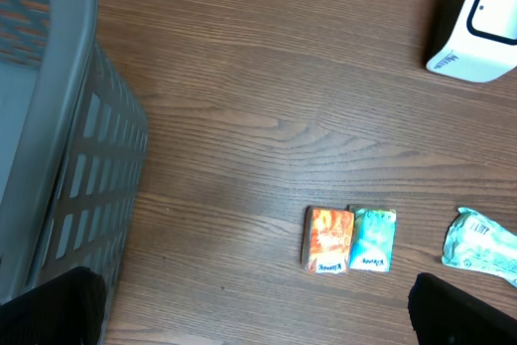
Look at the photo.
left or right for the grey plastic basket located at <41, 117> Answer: left
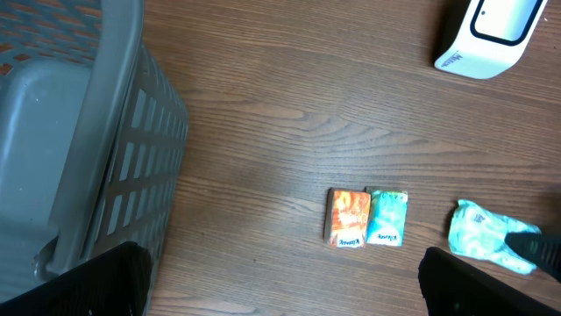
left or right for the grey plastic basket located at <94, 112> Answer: left
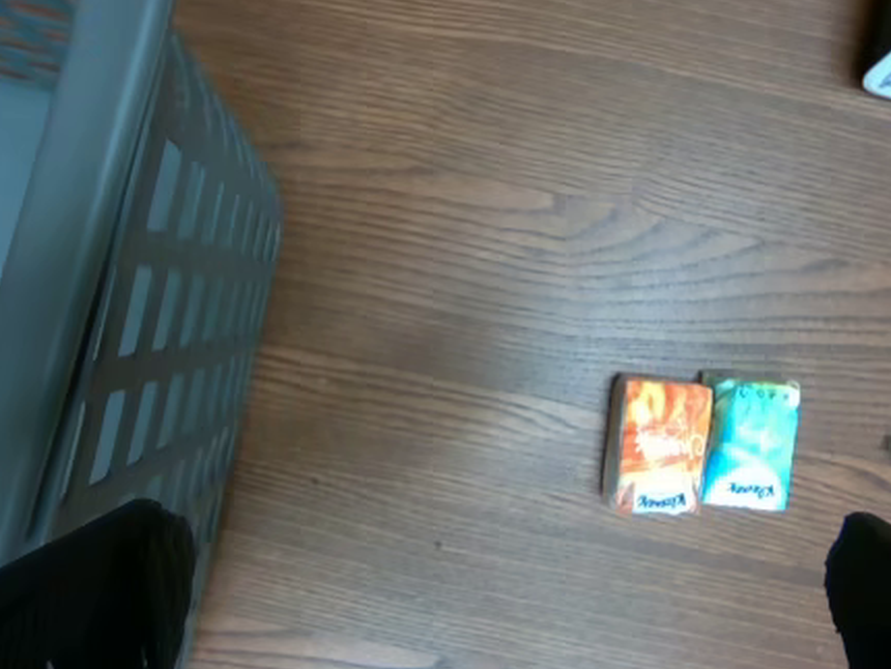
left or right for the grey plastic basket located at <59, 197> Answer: left
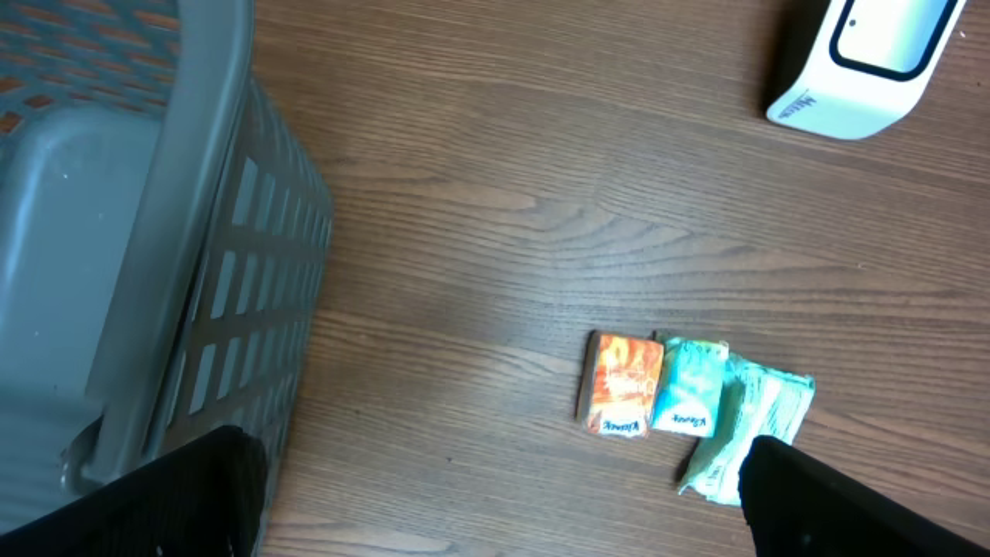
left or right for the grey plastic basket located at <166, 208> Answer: left
